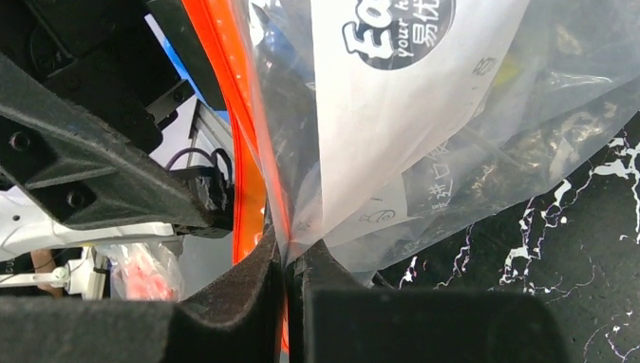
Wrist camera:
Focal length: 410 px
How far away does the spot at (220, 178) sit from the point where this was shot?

Maybe 52.1 centimeters.

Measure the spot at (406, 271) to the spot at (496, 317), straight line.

The distance is about 37.2 centimeters.

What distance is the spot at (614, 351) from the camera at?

It's 25.9 centimeters away.

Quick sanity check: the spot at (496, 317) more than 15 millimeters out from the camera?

yes

